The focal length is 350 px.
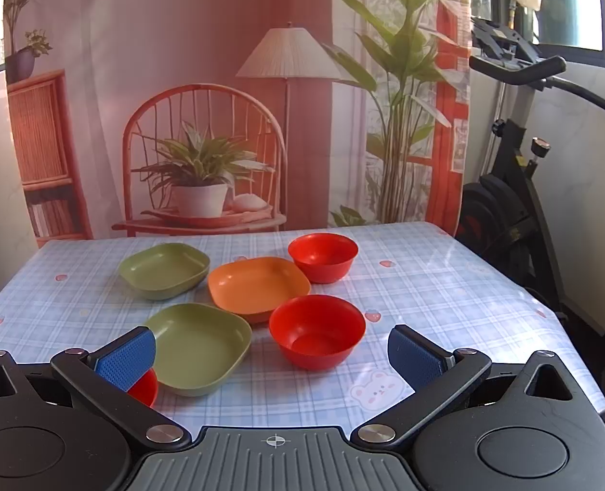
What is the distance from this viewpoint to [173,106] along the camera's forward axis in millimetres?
777

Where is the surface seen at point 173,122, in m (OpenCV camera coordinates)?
(-0.308, -0.299, 0.797)

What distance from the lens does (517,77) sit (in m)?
0.594

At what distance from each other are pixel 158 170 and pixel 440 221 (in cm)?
80.1

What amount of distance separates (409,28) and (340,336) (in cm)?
76.3

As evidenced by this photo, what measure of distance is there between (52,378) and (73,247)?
78.9 cm

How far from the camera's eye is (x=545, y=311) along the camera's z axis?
0.538 metres

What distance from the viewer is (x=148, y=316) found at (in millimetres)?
507

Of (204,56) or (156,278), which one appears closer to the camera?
(156,278)

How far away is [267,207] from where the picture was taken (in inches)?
37.13

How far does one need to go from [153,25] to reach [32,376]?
86.5cm

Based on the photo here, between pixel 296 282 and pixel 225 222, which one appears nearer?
pixel 296 282

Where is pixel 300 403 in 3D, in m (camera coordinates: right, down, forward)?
(0.001, 0.180, 0.383)

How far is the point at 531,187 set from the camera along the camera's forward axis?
81.8 centimetres

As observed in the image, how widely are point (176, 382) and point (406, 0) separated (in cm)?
94.6

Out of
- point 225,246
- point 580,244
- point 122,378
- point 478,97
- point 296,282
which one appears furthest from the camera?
point 478,97

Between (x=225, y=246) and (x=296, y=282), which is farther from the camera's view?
(x=225, y=246)

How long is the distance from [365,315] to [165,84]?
2.222ft

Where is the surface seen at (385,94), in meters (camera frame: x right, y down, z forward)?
(0.216, -0.379, 0.839)

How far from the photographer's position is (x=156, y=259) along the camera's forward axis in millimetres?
635

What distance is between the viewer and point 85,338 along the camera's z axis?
0.447m

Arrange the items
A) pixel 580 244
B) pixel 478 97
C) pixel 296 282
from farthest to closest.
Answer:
pixel 478 97, pixel 580 244, pixel 296 282

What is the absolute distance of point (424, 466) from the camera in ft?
0.158
